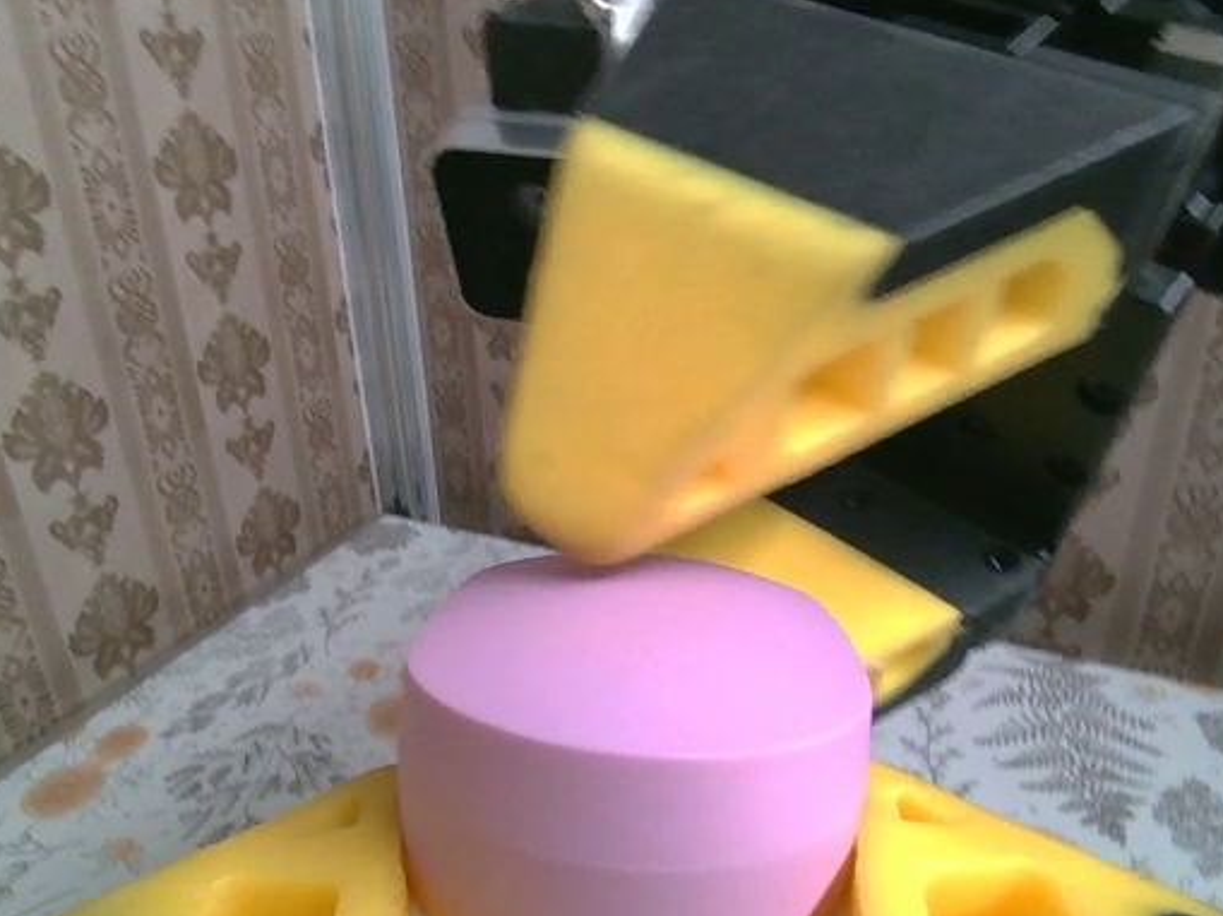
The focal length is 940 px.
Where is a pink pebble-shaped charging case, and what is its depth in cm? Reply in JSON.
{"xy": [635, 739], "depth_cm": 6.2}
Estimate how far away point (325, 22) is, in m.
0.684
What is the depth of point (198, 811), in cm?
48.9
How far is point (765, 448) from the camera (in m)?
0.089
